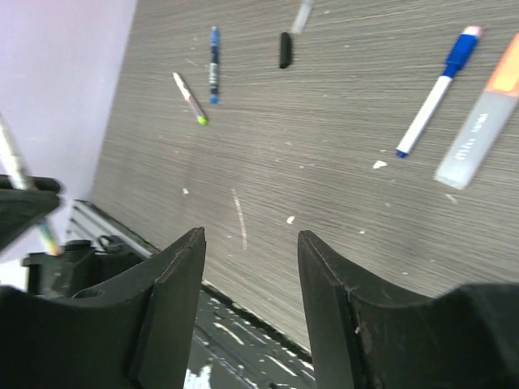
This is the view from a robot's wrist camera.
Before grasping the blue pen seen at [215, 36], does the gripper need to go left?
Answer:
Yes
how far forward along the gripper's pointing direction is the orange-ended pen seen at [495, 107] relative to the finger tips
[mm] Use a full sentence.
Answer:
Ignoring sideways offset, the orange-ended pen seen at [495, 107] is ahead of the fingertips along the approach axis by 112 millimetres.
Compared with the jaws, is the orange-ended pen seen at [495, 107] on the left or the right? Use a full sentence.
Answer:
The orange-ended pen seen at [495, 107] lies to the gripper's right.
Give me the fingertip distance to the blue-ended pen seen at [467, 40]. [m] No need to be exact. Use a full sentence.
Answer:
The straight-line distance between the gripper tips and the blue-ended pen seen at [467, 40] is 0.24 metres.
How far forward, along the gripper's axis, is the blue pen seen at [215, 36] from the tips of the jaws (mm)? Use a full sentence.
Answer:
In the gripper's forward direction, the gap from the tips to the blue pen seen at [215, 36] measures 390 millimetres.
